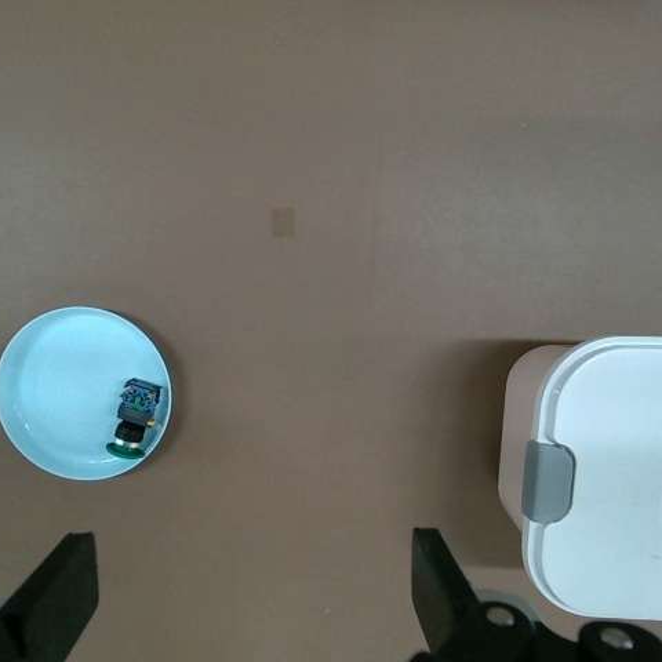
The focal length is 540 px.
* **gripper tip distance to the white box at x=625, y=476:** 38.9 centimetres
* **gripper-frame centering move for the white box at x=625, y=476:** right 28.0 centimetres, then down 7.3 centimetres
